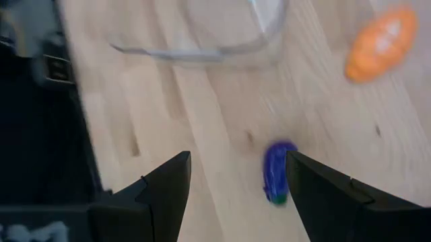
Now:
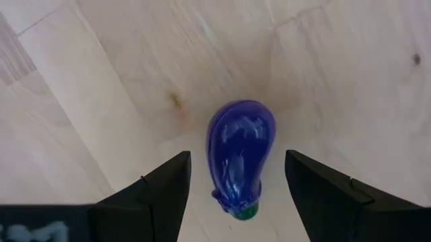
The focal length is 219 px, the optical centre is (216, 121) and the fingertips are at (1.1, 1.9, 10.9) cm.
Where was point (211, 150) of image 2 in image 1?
[265, 166]
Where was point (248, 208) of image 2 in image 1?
[281, 194]
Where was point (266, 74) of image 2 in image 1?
[298, 132]
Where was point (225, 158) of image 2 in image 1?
[271, 171]
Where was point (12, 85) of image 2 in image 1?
[173, 120]
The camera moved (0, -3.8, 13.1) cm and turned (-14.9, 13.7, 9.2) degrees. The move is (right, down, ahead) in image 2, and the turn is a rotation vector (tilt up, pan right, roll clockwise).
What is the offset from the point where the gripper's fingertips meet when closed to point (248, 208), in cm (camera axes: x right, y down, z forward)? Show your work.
Match in image 1: (281, 194)
Lens distortion: small
With the camera's turn undone = (281, 194) rotated by (14.9, -13.7, -9.2) degrees = (231, 127)
Disparity in y = 127 - 208 = -81 px
Pixels from centre = 127 - 121 = 6 px
Depth = (focal length × move down - pixels from centre × move ahead) / disparity = (219 × (-3.8) - 6 × 13.1) / (-81) = (-832.2 - 78.6) / (-81) = -910.8 / (-81) = 11.2 cm
Right of the camera = (x - centre x) × depth / focal length = (248 - 216) × 11.2 / 219 = 1.6 cm
Down from the camera = (y - centre y) × depth / focal length = (208 - 121) × 11.2 / 219 = 4.4 cm
Offset = (right, down, depth) - fingertips = (1.6, 4.4, 11.2) - (1.1, 1.9, 10.9) = (0.5, 2.5, 0.3) cm
Between the fingers? no
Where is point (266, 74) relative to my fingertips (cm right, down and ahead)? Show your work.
Match in image 1: (298, 132)
Lens distortion: small
With the camera's turn undone = (298, 132) rotated by (14.9, -13.7, -9.2) degrees = (240, 66)
Disparity in x = 240 - 266 = -26 px
Pixels from centre = 240 - 216 = 24 px
Depth = (focal length × move right - pixels from centre × move ahead) / disparity = (219 × 0 - 24 × 13.1) / (-26) = (0 - 314.4) / (-26) = -314.4 / (-26) = 12.1 cm
Right of the camera = (x - centre x) × depth / focal length = (266 - 216) × 12.1 / 219 = 2.8 cm
Down from the camera = (y - centre y) × depth / focal length = (74 - 121) × 12.1 / 219 = -2.6 cm
Offset = (right, down, depth) - fingertips = (2.8, -2.6, 12.1) - (1.1, 1.9, 10.9) = (1.7, -4.5, 1.2) cm
Between the fingers? no
